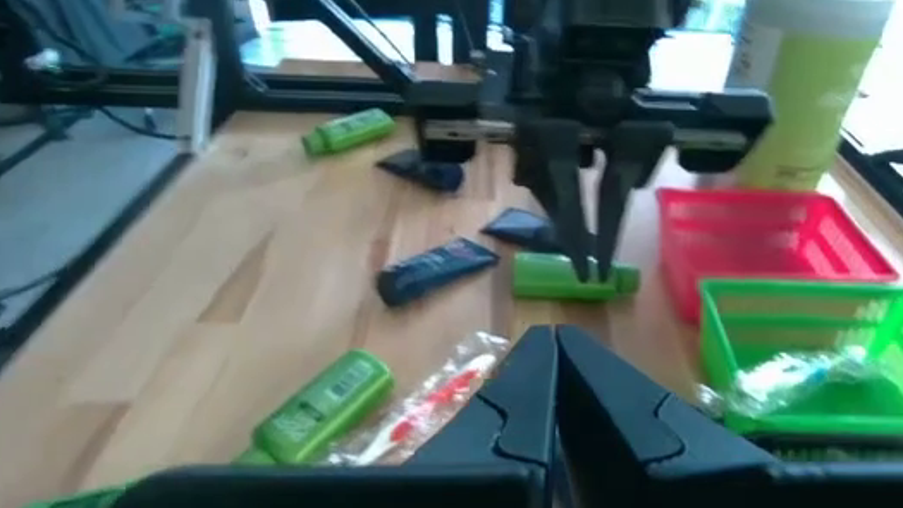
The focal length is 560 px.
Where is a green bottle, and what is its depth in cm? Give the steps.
Position in the image: (544, 279)
Edges: (512, 274), (638, 281)
Size in pixels = √((638 - 512)² + (281 - 274)²) = 126 px
Real size ≈ 9.5 cm
Depth = focal length · real size / size in pixels = 560 · 9.5 / 126 = 42.2 cm
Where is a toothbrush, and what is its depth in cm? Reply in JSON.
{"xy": [399, 429], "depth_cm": 32.4}
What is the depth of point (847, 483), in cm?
3.5
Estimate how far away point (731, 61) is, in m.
0.448
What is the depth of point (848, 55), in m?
0.397
